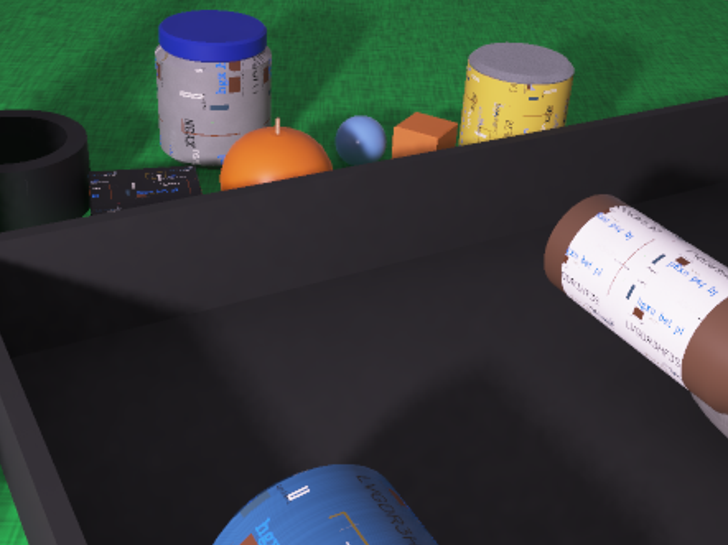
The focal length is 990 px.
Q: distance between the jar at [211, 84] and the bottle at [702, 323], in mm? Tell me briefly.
Just about 407mm.

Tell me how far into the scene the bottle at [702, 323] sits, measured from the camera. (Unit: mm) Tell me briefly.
Close to 443mm.

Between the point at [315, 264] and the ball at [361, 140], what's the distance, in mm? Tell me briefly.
About 163mm.

